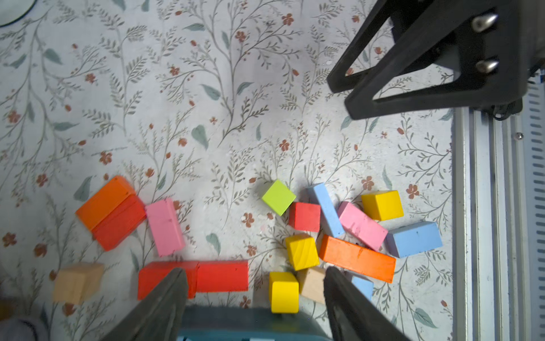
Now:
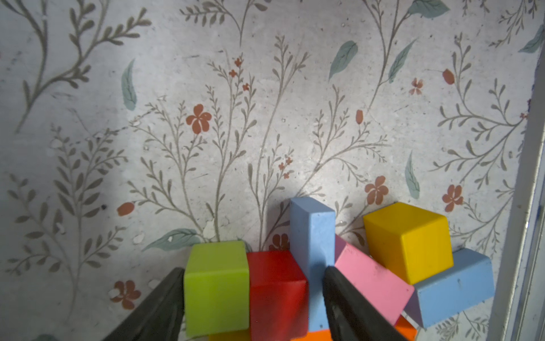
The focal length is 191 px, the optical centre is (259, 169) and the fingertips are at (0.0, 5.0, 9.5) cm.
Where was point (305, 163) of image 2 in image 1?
[330, 166]
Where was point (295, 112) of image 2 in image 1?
[325, 144]
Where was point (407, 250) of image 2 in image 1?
[379, 204]
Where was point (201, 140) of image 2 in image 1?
[284, 154]
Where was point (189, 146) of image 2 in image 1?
[279, 156]
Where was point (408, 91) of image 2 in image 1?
[379, 136]
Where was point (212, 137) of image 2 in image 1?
[289, 153]
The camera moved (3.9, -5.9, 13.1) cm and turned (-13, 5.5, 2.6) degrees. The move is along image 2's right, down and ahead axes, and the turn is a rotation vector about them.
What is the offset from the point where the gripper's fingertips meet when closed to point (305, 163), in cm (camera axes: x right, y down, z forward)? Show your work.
In image 1: (330, 166)
Lens distortion: small
Without the rotation = (330, 166) rotated by (13, -5.5, -2.6) degrees = (310, 120)
Parallax in y = 120 - 163 = -43 px
Pixels from centre = 120 - 169 = -49 px
Depth = (focal length * move down - pixels from centre * move ahead) / parallax = (191 * (-5.9) - (-49) * 13.1) / (-43) = (-1126.9 - (-641.9)) / (-43) = -485 / (-43) = 11.3 cm
Right of the camera = (x - centre x) * depth / focal length = (305 - 259) * 11.3 / 191 = 2.7 cm
Down from the camera = (y - centre y) * depth / focal length = (163 - 169) * 11.3 / 191 = -0.4 cm
Offset = (right, down, depth) - fingertips = (2.7, -0.4, 11.3) - (0.0, 5.0, 9.5) = (2.7, -5.4, 1.8) cm
Between the fingers? no
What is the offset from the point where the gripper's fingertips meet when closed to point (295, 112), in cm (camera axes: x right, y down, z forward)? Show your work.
In image 1: (325, 144)
Lens distortion: small
Without the rotation = (325, 144) rotated by (13, -5.5, -2.6) degrees = (306, 96)
Parallax in y = 96 - 112 = -16 px
Pixels from centre = 96 - 169 = -73 px
Depth = (focal length * move down - pixels from centre * move ahead) / parallax = (191 * (-5.9) - (-73) * 13.1) / (-16) = (-1126.9 - (-956.3)) / (-16) = -170.6 / (-16) = 10.7 cm
Right of the camera: about 2.1 cm
Down from the camera: about -2.9 cm
Offset = (right, down, depth) - fingertips = (2.1, -2.9, 10.7) - (0.0, 5.0, 9.5) = (2.1, -7.9, 1.2) cm
Between the fingers? no
